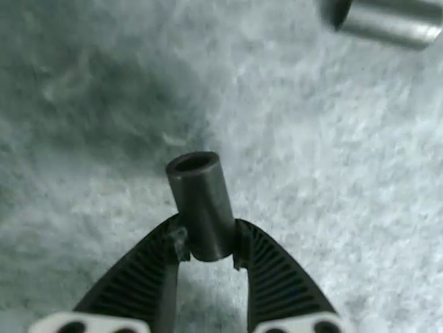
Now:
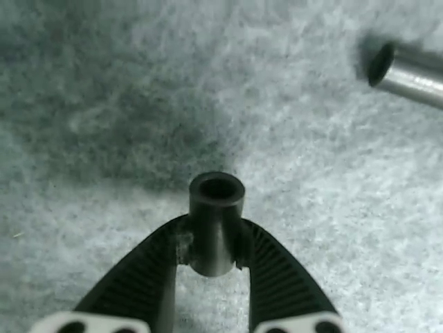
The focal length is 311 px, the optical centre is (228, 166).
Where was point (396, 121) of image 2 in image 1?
[366, 59]
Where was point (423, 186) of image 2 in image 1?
[399, 126]
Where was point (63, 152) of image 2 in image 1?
[42, 119]
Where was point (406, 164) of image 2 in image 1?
[378, 102]
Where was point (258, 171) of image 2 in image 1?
[231, 123]
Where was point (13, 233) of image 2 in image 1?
[7, 199]
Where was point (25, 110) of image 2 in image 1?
[4, 81]
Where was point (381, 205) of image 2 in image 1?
[360, 150]
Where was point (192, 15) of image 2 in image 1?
out of view
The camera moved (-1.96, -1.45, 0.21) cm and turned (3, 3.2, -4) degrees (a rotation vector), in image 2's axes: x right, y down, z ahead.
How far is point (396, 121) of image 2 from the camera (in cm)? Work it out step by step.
Same point in image 1: (366, 59)
Lens distortion: small
Without the rotation = (366, 59) rotated by (-3, -3.2, 4) degrees = (350, 88)
Disparity in x = 350 - 396 = -46 px
Pixels from centre = 350 - 228 = 122 px
Depth = (focal length · move right - pixels from centre · move ahead) / disparity = (311 · (-1.96) - 122 · 0.21) / (-46) = (-609.56 - 25.62) / (-46) = -635.18 / (-46) = 13.8 cm
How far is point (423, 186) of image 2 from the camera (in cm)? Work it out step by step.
Same point in image 1: (399, 126)
Lens distortion: small
Without the rotation = (399, 126) rotated by (-3, -3.2, 4) degrees = (378, 154)
Disparity in x = 378 - 423 = -45 px
Pixels from centre = 378 - 228 = 150 px
Depth = (focal length · move right - pixels from centre · move ahead) / disparity = (311 · (-1.96) - 150 · 0.21) / (-45) = (-609.56 - 31.5) / (-45) = -641.06 / (-45) = 14.2 cm
